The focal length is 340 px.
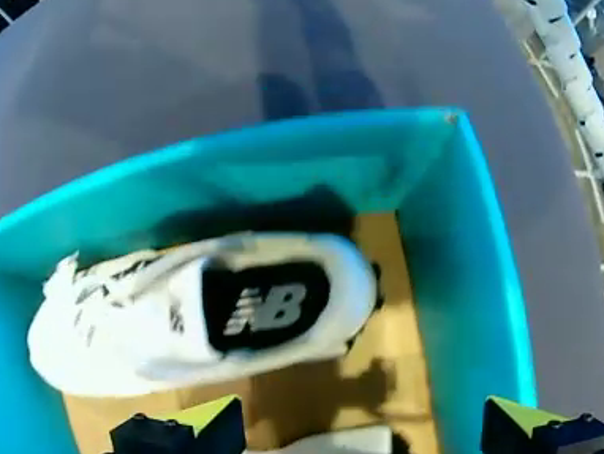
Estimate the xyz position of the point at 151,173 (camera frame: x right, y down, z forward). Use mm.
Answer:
(-74, -28, 151)

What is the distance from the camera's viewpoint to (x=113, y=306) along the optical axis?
176 mm

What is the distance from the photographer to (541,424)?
0.059 metres

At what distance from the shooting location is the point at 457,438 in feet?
0.611

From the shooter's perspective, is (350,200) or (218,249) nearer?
(218,249)

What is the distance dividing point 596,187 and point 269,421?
167.1 cm

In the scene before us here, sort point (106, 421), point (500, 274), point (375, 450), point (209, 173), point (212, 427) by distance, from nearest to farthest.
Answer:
point (212, 427) → point (500, 274) → point (209, 173) → point (375, 450) → point (106, 421)

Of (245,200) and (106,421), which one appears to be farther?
(106,421)

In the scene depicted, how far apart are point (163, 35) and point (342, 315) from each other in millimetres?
404

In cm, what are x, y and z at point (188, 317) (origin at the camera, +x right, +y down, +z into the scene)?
(-5.7, 4.2, 15.5)

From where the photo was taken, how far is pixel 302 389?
0.243 metres

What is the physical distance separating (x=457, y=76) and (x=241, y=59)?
23.7 centimetres

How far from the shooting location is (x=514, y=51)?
33.7 cm

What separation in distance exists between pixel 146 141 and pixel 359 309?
0.914ft

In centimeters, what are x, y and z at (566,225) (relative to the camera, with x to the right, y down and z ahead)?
(27.8, -1.2, 27.6)

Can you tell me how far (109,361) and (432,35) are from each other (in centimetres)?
44.6

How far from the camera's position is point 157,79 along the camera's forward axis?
0.329 metres

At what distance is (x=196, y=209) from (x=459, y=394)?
0.210m

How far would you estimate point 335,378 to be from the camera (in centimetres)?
24.4

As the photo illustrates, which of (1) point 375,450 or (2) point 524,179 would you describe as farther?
(2) point 524,179

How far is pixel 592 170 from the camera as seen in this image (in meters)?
1.117

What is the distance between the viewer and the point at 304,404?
240 millimetres

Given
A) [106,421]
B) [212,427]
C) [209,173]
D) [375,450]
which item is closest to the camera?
[212,427]
